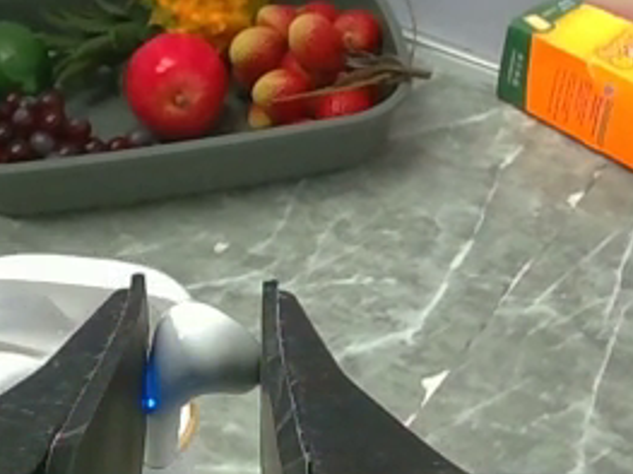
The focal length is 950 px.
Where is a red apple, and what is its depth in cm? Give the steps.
Pixel: (174, 80)
Edge pixels: (123, 86), (227, 86)
Size in the image = 227 - 123 = 104 px
Real size ≈ 7.8 cm
Distance from the camera = focal length * real size / size in the image = 950 * 7.8 / 104 = 71.2 cm
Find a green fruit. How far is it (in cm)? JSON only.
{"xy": [8, 56], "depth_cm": 75.6}
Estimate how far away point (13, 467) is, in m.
0.079
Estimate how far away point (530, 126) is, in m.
0.732
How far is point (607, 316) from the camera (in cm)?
59.1
